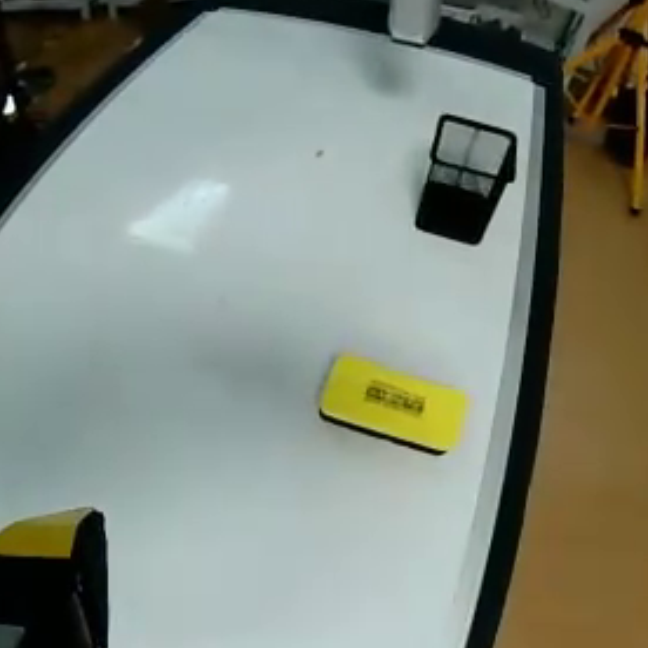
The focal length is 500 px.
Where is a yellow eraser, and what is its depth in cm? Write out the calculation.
Position in the image: (374, 400)
Endpoints: (325, 383), (461, 426)
Size in the image = sqrt((461 - 325)^2 + (426 - 383)^2) = 143 px
True size ≈ 11.1 cm
Distance from the camera = focal length * true size / size in the image = 500 * 11.1 / 143 = 38.8 cm
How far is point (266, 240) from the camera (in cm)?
47.2
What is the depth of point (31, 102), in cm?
168.7
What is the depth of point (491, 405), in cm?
41.3
